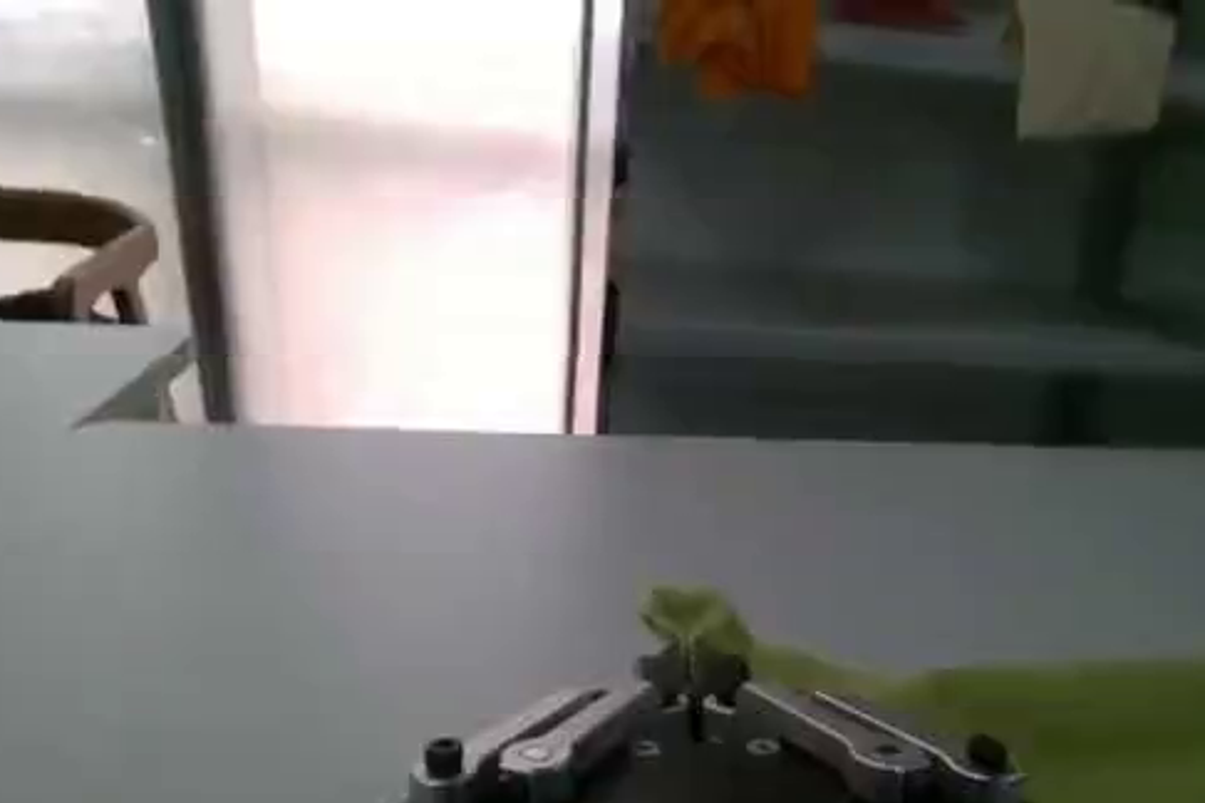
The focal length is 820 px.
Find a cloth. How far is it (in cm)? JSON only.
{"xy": [745, 38], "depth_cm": 91.5}
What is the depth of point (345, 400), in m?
1.68
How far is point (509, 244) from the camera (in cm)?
156.9
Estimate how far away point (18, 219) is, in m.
1.42
